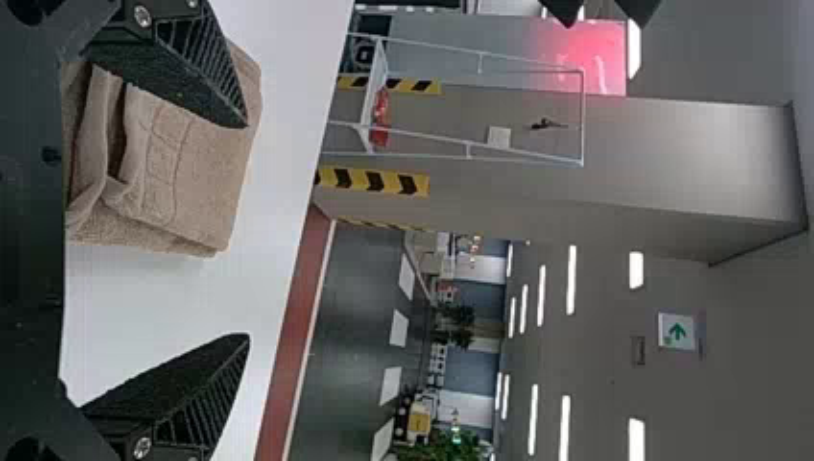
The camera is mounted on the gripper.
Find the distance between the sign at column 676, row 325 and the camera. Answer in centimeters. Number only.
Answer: 284
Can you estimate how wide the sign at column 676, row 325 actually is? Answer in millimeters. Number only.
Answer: 224
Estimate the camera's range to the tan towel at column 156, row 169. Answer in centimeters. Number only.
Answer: 30
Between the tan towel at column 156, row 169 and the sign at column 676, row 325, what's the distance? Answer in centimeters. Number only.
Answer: 331
